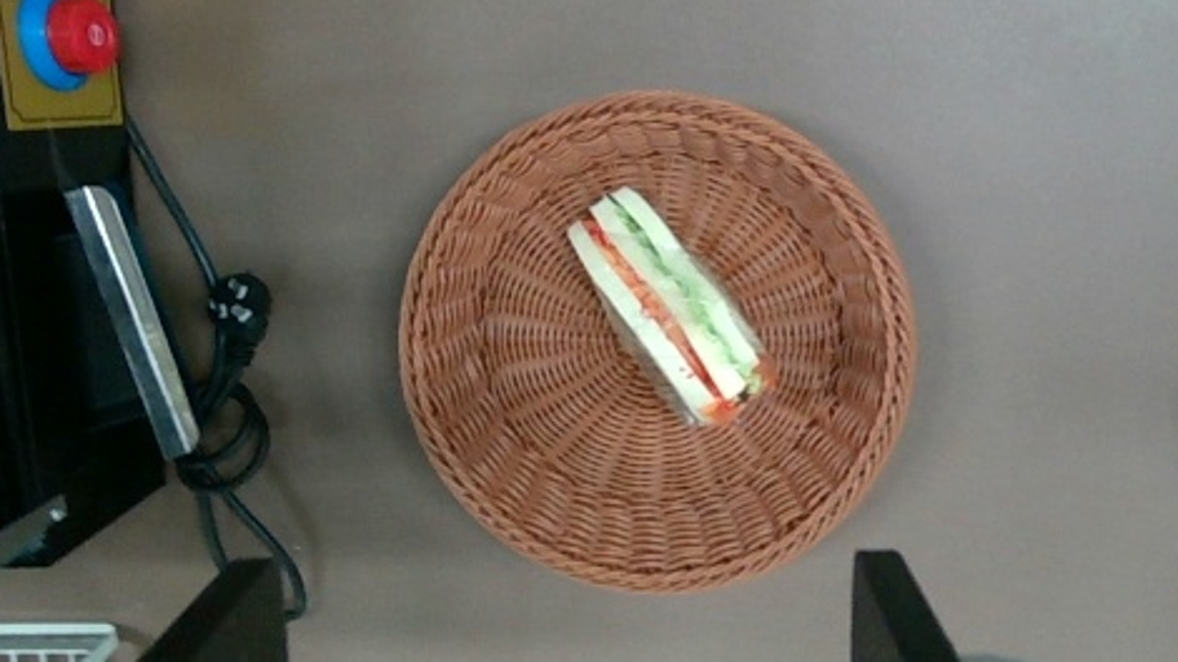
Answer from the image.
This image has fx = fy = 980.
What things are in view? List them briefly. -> Sandwich, woven basket, black cable with plug, red button, black box-like object, gripper fingers
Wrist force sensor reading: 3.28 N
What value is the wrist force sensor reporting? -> The wrist force sensor reads 3.28 N.
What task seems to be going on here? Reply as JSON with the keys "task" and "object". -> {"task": "picking the sandwich from the basket or having just placed it there", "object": "sandwich"}
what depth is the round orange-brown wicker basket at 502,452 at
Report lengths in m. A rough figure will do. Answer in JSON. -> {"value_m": 0.59}
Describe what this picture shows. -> A sandwich lies in a round brown woven basket on a grey surface, with a red button, a black cable and a dark box-like object to the left.
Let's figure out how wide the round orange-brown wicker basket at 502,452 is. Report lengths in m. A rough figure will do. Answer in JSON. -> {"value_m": 0.29}
